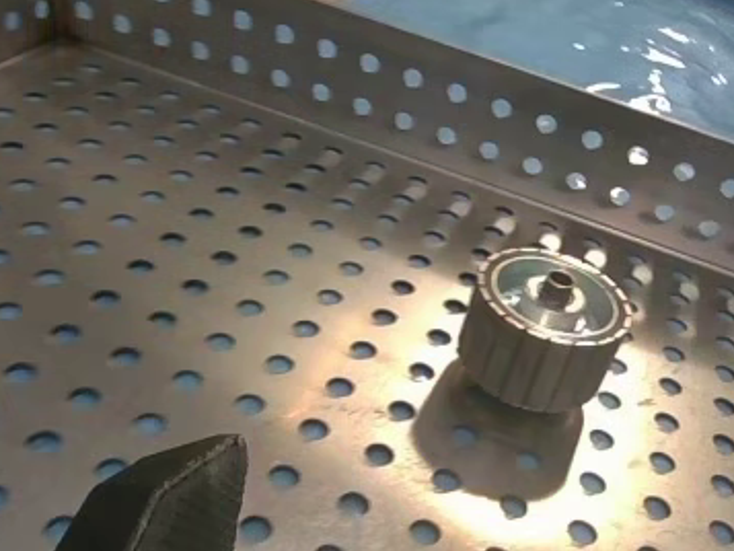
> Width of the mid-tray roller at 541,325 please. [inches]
1.3in
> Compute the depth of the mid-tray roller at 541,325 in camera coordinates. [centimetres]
17.6cm
